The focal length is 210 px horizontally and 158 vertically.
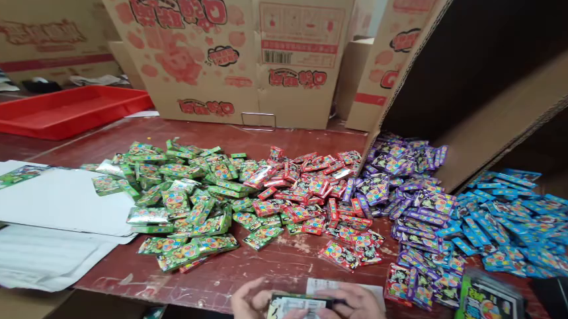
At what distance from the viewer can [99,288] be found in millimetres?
366

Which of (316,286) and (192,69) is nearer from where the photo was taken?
(316,286)

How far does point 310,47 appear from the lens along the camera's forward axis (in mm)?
792

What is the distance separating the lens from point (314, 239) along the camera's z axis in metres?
0.447

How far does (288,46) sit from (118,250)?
90.7cm

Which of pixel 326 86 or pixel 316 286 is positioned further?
pixel 326 86

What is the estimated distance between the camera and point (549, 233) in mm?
373

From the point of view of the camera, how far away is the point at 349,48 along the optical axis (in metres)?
0.941

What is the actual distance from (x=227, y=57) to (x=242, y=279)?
0.907 m

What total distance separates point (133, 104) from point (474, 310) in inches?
58.64

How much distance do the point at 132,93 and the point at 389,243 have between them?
4.680ft

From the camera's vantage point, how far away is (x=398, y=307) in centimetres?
30.7

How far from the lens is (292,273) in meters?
0.372

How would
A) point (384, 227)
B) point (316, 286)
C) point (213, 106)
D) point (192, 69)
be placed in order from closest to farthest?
point (316, 286)
point (384, 227)
point (192, 69)
point (213, 106)

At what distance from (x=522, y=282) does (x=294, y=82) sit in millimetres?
1012

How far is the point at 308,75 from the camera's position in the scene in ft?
2.789

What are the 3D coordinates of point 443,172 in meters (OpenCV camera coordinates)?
(0.464, 0.051, 0.570)

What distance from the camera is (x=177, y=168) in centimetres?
54.7

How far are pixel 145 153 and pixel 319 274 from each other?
62.1cm

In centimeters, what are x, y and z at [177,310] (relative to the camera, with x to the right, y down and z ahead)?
(-36.1, 67.9, 63.2)

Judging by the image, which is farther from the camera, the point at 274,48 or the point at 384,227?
the point at 274,48

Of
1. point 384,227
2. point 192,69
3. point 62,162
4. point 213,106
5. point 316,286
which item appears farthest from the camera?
point 213,106

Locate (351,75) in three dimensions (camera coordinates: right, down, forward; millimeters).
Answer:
(288, -453, 950)
